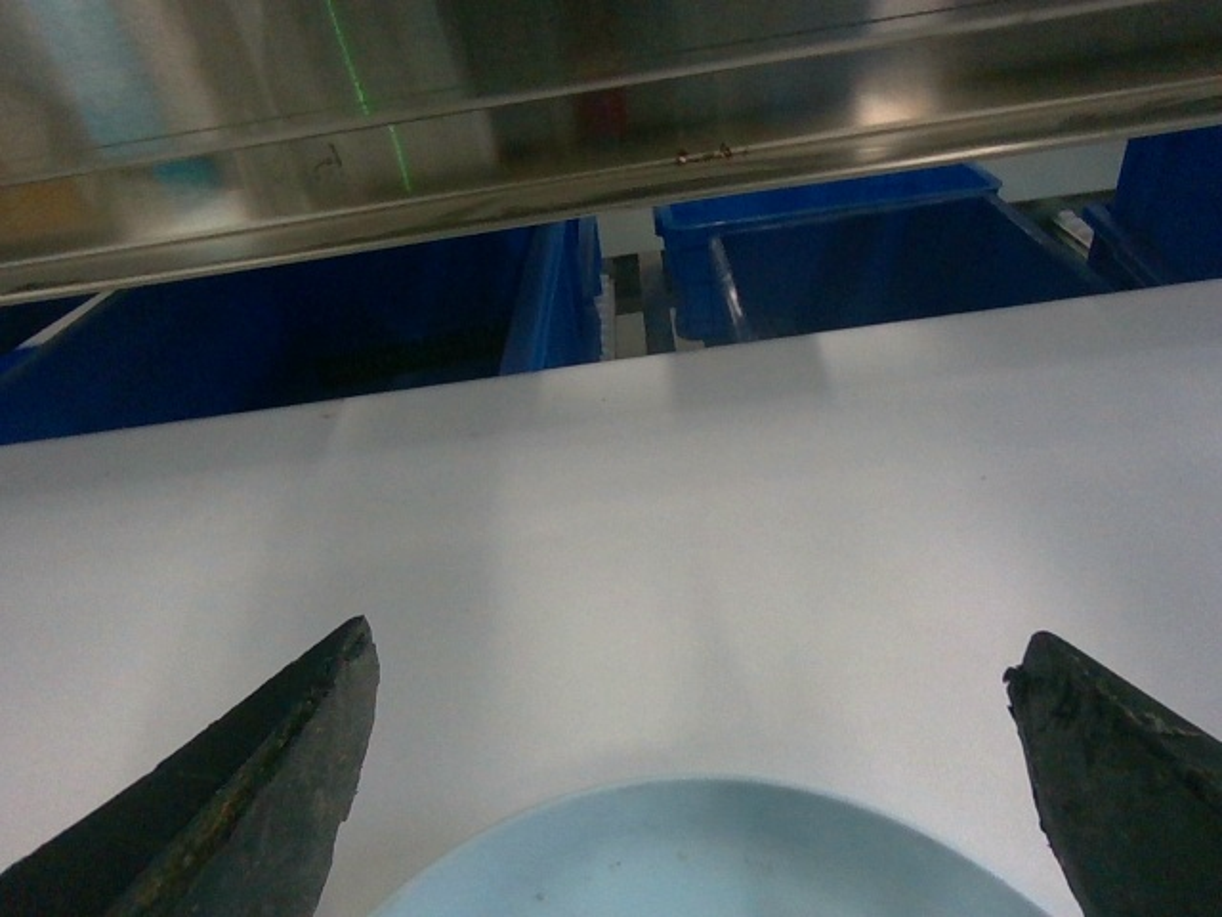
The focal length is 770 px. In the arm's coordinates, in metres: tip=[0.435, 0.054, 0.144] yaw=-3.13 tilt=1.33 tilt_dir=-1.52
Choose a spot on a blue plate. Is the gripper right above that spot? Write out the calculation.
Blue plate: at (707, 849)
Spot straight below the gripper: (725, 877)
Offset right in the image ≈ -0.003 m
Offset up in the image ≈ 0.006 m
Image right, in the arm's axes = (cos(yaw), sin(yaw)) = (cos(-3.13), sin(-3.13)) = (-1.000, -0.012)
Image up, in the arm's axes = (-sin(yaw), cos(yaw)) = (0.012, -1.000)
Move = offset right × image right + offset up × image up = -0.003 × (-1.000, -0.012) + 0.006 × (0.012, -1.000) = (0.003, -0.006) m
Goal = tip + move = (0.435, 0.054) + (0.003, -0.006) = (0.438, 0.048) m
Distance to move = √(0.003² + (-0.006)²) = 0.007 m
Lined up (within 0.02 m)? 0.007 < 0.02, so yes
